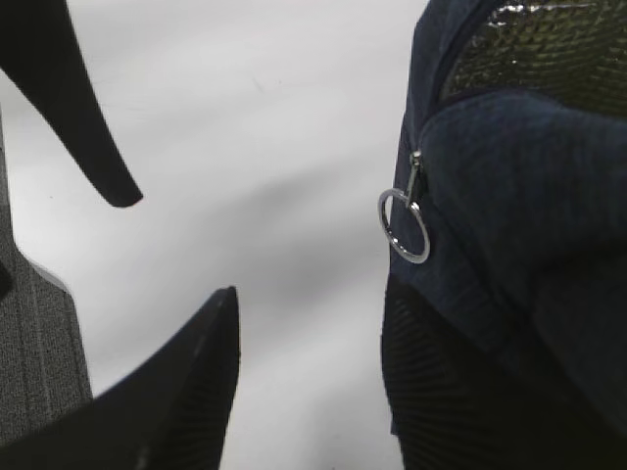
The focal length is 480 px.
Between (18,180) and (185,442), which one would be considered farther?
(18,180)

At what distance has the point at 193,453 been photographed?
0.258 ft

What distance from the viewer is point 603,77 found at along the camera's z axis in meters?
0.16

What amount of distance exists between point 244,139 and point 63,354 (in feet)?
2.77

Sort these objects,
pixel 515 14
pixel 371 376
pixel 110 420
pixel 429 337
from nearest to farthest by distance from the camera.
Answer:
pixel 110 420 → pixel 429 337 → pixel 515 14 → pixel 371 376

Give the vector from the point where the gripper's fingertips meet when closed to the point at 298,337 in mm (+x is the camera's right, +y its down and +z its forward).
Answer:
(-7, 33, 112)

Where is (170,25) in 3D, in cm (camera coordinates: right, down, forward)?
(-13.4, -17.8, 45.0)

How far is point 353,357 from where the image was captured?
22.5 cm

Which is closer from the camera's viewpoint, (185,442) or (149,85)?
(185,442)

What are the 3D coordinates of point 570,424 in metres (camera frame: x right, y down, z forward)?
(0.034, 0.028, 0.065)

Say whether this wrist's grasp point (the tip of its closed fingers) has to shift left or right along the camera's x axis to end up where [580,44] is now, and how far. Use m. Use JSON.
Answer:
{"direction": "right", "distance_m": 0.083}

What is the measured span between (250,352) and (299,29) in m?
0.31

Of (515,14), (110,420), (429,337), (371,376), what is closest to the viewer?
(110,420)

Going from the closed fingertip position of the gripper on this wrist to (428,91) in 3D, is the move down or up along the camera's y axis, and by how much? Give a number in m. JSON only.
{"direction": "up", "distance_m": 0.063}

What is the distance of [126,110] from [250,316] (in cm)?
20.6

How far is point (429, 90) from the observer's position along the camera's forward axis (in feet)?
0.47

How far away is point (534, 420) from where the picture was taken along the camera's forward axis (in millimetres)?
66

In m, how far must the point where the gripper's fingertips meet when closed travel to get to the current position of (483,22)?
0.10

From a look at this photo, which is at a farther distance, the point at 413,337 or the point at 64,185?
the point at 64,185

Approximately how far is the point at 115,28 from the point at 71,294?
0.30 metres

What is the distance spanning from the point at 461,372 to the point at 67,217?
0.27m

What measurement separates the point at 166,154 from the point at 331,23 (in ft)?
0.69

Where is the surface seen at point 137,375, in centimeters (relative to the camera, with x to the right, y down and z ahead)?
(-2.9, 2.6, 8.0)

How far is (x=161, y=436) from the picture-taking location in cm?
6.2

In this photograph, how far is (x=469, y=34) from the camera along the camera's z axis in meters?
0.14

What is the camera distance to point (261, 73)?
0.39 m

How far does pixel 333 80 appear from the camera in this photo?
376 millimetres
